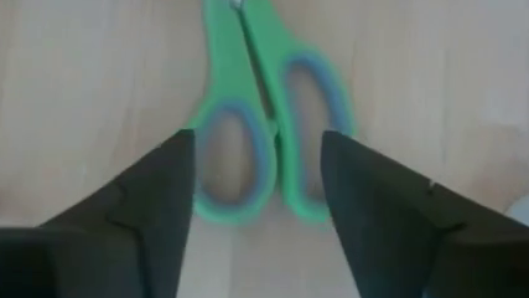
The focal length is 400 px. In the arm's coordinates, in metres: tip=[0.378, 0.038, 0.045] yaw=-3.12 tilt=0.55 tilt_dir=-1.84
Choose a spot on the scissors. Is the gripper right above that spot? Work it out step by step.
Scissors: at (249, 37)
Spot straight below the gripper: (226, 163)
Gap right in the picture ≈ 0.009 m
Gap up in the picture ≈ 0.049 m
Picture right, in the arm's axes = (cos(yaw), sin(yaw)) = (cos(-3.12), sin(-3.12)) = (-1.000, -0.022)
Picture up, in the arm's axes = (-sin(yaw), cos(yaw)) = (0.022, -1.000)
Move = gap right × picture right + gap up × picture up = 0.009 × (-1.000, -0.022) + 0.049 × (0.022, -1.000) = (-0.008, -0.049) m
New position = tip + move = (0.378, 0.038) + (-0.008, -0.049) = (0.370, -0.011) m
Distance to move = √((-0.008)² + (-0.049)²) = 0.050 m
Lined up (within 0.02 m)? 0.050 ≥ 0.02, so no
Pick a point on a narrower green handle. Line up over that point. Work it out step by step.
Narrower green handle: at (233, 98)
Spot straight below the gripper: (226, 163)
Gap right in the picture ≈ 0.003 m
Gap up in the picture ≈ 0.024 m
Picture right, in the arm's axes = (cos(yaw), sin(yaw)) = (cos(-3.12), sin(-3.12)) = (-1.000, -0.022)
Picture up, in the arm's axes = (-sin(yaw), cos(yaw)) = (0.022, -1.000)
Move = gap right × picture right + gap up × picture up = 0.003 × (-1.000, -0.022) + 0.024 × (0.022, -1.000) = (-0.002, -0.024) m
New position = tip + move = (0.378, 0.038) + (-0.002, -0.024) = (0.376, 0.014) m
Distance to move = √((-0.002)² + (-0.024)²) = 0.024 m
Already lined up (within 0.02 m)? 0.024 ≥ 0.02, so no
